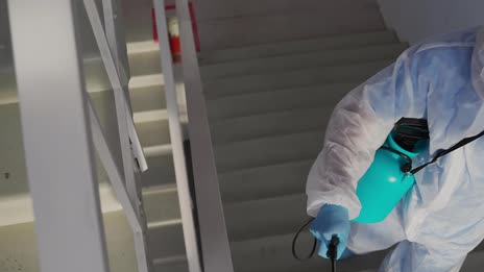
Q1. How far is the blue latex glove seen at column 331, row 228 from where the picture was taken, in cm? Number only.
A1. 246

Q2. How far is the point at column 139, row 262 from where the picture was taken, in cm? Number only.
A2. 219

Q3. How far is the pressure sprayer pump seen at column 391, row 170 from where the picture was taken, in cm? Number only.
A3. 260

